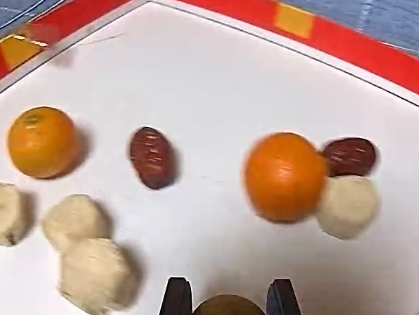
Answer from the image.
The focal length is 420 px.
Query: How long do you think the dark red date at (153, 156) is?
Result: 2.9 centimeters.
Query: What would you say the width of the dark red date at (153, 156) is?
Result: 2.0 centimeters.
